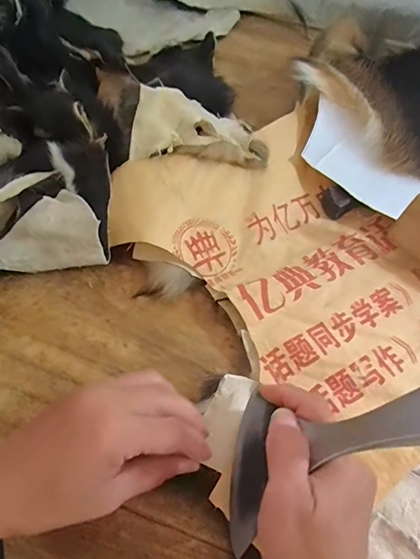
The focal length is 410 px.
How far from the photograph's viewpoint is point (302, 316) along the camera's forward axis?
317 mm

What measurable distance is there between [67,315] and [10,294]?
2.16 inches

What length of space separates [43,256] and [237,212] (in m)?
0.166

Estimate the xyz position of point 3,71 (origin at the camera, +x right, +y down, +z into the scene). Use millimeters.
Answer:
(-197, -198, 393)

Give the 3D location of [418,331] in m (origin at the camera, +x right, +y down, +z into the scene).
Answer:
(0.159, 0.040, 0.315)

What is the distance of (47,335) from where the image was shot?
0.321 meters

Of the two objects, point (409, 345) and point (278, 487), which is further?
point (409, 345)

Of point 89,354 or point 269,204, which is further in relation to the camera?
point 269,204

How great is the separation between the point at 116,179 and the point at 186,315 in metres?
0.130

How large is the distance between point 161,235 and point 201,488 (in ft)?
0.613

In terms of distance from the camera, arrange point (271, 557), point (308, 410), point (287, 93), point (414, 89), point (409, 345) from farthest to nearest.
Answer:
point (287, 93) > point (414, 89) > point (409, 345) > point (308, 410) > point (271, 557)

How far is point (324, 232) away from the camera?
36.8 cm

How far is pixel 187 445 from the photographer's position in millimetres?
234

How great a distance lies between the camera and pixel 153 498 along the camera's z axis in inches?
10.70

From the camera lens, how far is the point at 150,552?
25.8cm

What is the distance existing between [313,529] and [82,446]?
116mm

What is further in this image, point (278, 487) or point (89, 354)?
point (89, 354)

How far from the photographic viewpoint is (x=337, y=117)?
1.289 feet

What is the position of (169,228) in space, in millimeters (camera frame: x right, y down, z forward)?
(-33, -42, 338)

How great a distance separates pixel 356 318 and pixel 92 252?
21.2 centimetres

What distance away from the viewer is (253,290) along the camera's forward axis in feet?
1.058

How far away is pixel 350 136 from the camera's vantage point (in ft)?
1.280

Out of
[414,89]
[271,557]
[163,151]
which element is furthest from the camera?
[414,89]
